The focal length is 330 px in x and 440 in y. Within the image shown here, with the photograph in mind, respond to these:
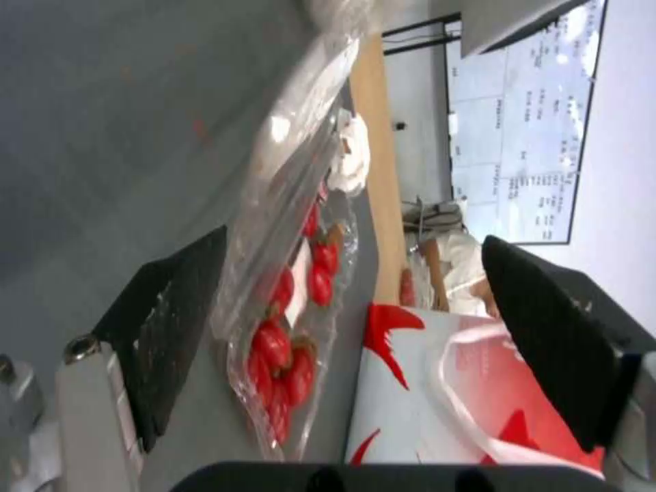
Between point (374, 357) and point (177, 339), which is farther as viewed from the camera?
point (374, 357)

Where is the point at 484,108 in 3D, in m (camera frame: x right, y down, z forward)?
(1.230, -0.813, 2.573)

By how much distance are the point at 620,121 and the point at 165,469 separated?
122.36 inches

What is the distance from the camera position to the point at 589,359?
7.7 cm

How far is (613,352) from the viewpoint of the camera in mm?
70

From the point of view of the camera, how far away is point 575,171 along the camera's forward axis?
2561 millimetres

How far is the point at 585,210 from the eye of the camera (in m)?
2.629

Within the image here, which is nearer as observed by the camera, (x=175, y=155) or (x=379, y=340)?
(x=175, y=155)

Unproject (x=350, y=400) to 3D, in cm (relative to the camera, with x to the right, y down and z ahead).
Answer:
(3.1, 14.4, 42.0)

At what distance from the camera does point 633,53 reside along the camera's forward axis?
2114 millimetres

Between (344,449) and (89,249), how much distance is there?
34.3 centimetres

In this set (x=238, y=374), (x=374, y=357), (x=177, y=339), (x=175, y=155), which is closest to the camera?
(x=177, y=339)

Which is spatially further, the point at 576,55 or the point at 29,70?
the point at 576,55

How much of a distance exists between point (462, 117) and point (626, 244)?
1537mm

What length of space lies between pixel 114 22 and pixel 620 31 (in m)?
2.912

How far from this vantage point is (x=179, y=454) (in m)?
0.167

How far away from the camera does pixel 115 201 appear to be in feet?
0.456

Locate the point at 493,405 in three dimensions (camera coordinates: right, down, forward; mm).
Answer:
(165, 117, 326)

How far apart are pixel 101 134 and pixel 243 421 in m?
0.150

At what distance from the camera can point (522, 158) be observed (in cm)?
265.6

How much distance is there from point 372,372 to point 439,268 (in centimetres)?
171.8

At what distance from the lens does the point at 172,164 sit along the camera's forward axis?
0.547 feet

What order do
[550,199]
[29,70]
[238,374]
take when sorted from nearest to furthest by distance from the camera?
[29,70]
[238,374]
[550,199]
